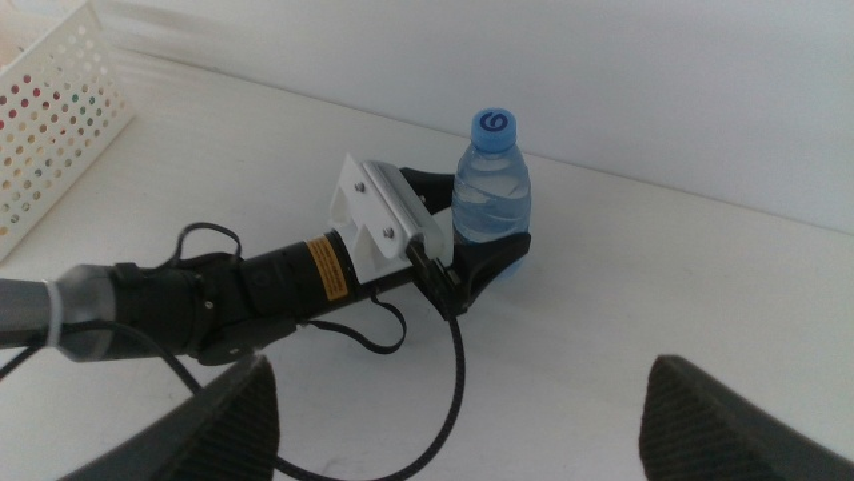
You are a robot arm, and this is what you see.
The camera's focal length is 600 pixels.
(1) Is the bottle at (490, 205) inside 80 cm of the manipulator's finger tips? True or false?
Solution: True.
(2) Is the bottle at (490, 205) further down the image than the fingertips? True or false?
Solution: False.
